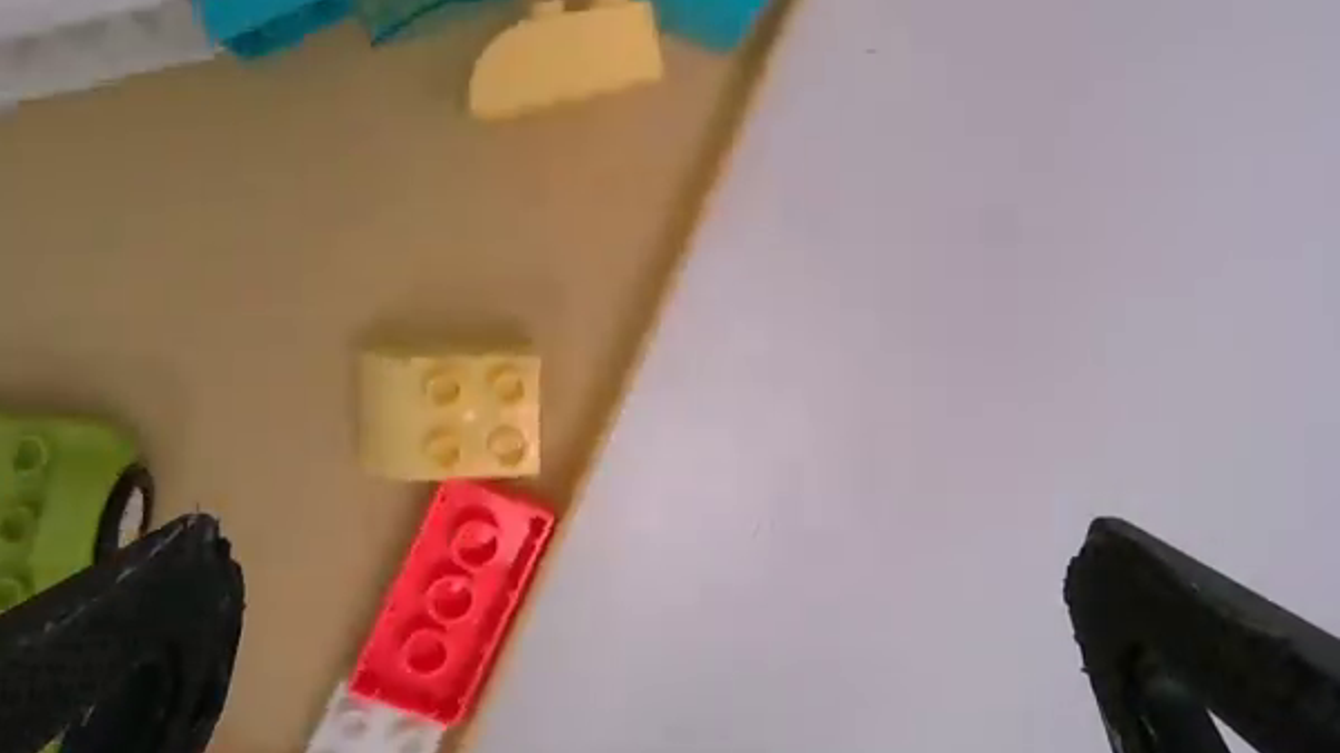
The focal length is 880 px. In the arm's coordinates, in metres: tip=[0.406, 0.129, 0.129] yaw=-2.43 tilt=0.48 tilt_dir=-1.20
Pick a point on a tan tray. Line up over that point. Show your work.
Tan tray: pixel (159, 267)
Spot straight below the gripper: (554, 371)
Error right in the picture ≈ -0.102 m
Error up in the picture ≈ 0.031 m
Picture right, in the arm's axes = (cos(yaw), sin(yaw)) = (cos(-2.43), sin(-2.43)) = (-0.757, -0.653)
Picture up, in the arm's axes = (-sin(yaw), cos(yaw)) = (0.653, -0.757)
Move = error right × picture right + error up × picture up = -0.102 × (-0.757, -0.653) + 0.031 × (0.653, -0.757) = (0.097, 0.043) m
New position = tip + move = (0.406, 0.129) + (0.097, 0.043) = (0.503, 0.172) m
Distance to move = √(0.097² + 0.043²) = 0.106 m
Lined up to begin with (within 0.02 m)? 0.106 ≥ 0.02, so no
